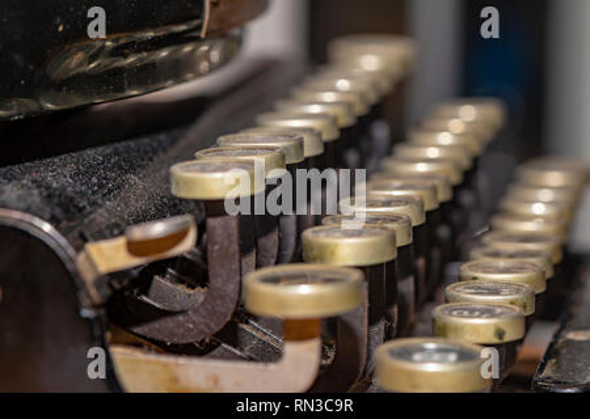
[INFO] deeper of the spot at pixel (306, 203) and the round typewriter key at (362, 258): The spot at pixel (306, 203).
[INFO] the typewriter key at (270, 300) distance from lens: 0.198 m.
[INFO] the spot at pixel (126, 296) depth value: 0.226 m.
